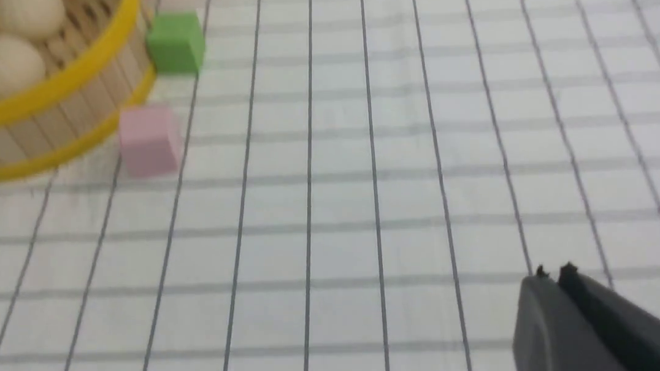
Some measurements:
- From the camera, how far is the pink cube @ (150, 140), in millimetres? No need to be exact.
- around 389 millimetres
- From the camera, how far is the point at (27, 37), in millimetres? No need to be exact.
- around 449 millimetres
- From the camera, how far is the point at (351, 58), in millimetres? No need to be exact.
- around 473 millimetres
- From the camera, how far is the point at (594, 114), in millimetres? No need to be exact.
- around 421 millimetres
